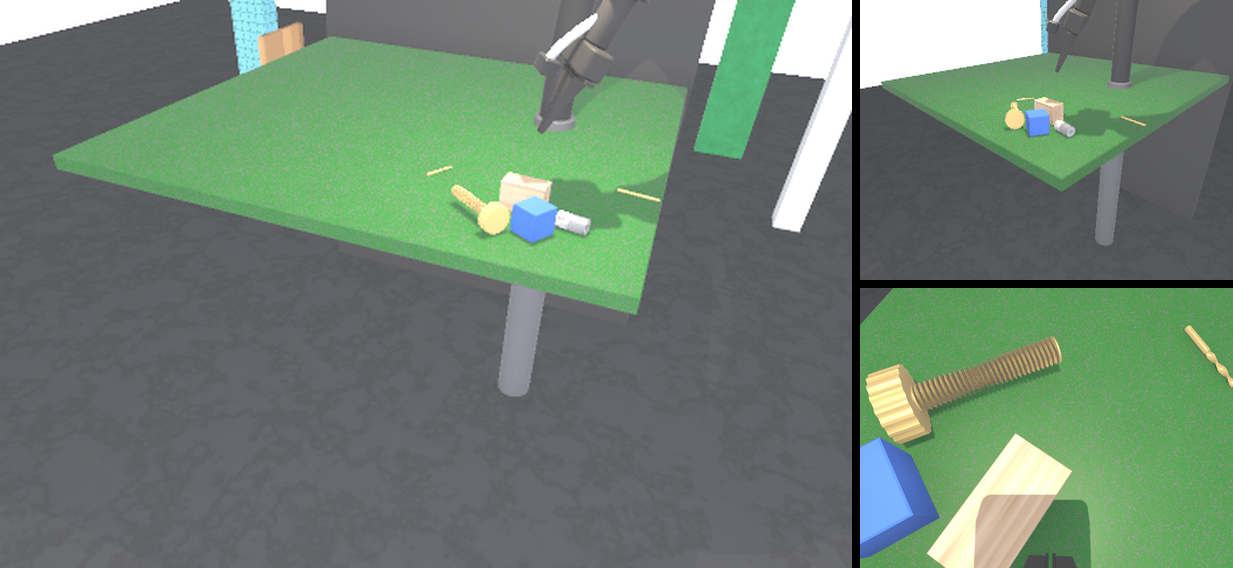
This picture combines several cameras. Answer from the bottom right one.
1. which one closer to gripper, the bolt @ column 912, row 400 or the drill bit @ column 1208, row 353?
The bolt
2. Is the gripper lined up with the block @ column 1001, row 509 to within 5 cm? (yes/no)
Yes
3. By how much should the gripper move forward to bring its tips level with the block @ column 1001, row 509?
7.4 cm
